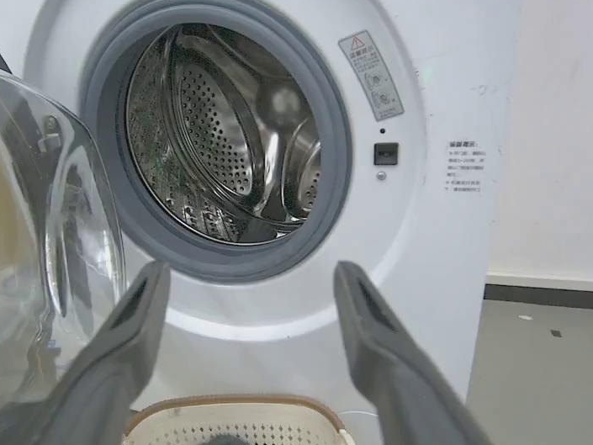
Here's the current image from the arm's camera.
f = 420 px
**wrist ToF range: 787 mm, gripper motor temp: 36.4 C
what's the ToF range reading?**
787 mm

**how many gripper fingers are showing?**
Two

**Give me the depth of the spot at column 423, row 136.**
39.4 cm

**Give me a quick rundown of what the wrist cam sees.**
A white front-loading washing machine stands with its clear door swung open to the left, showing an empty-looking metal drum. A cream perforated basket sits below it between two dark, blurry gripper fingers. There's a pale wall and a grey floor on the right.

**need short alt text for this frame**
Open front-load washer above a cream basket

